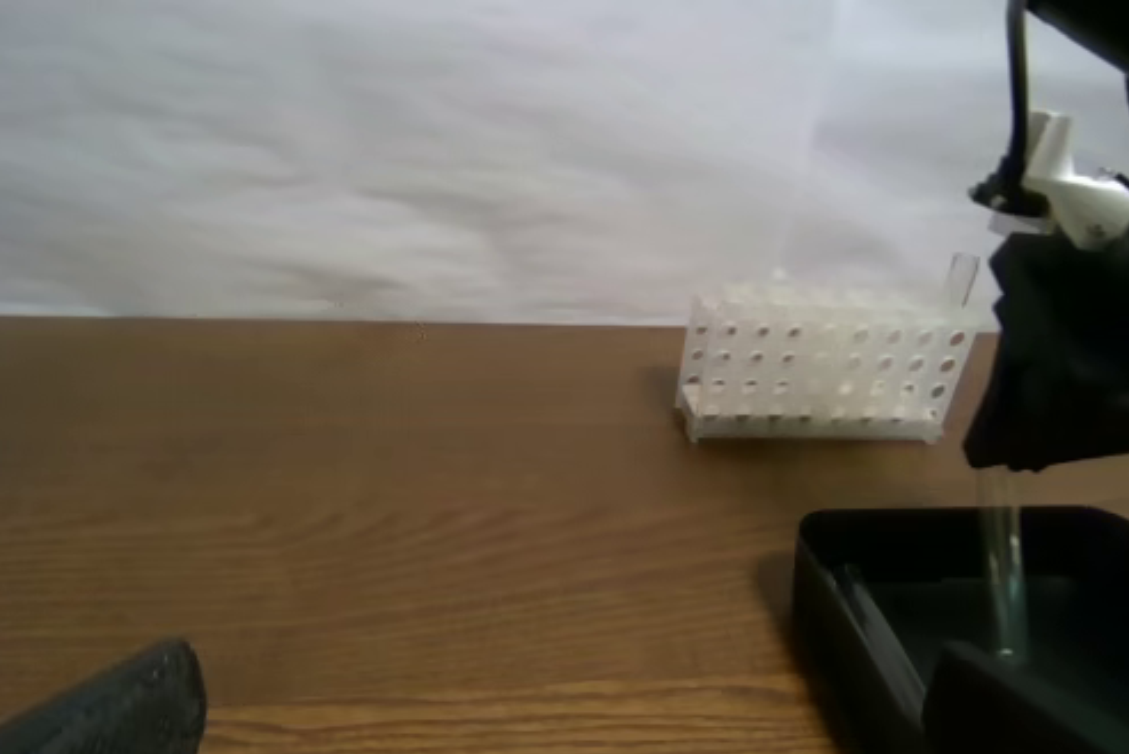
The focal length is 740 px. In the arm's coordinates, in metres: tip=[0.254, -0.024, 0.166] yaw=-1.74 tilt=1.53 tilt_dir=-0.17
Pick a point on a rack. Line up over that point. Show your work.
Rack: at (827, 365)
Where the gripper would land: below the image
Offset right in the image ≈ 0.168 m
Offset up in the image ≈ 0.372 m
Image right, in the arm's axes = (cos(yaw), sin(yaw)) = (cos(-1.74), sin(-1.74)) = (-0.168, -0.986)
Image up, in the arm's axes = (-sin(yaw), cos(yaw)) = (0.986, -0.168)
Move = offset right × image right + offset up × image up = 0.168 × (-0.168, -0.986) + 0.372 × (0.986, -0.168) = (0.339, -0.228) m
Target = tip + move = (0.254, -0.024) + (0.339, -0.228) = (0.593, -0.252) m
Length of the move = √(0.339² + (-0.228)²) = 0.409 m
Lined up to begin with (within 0.02 m)? 0.409 ≥ 0.02, so no
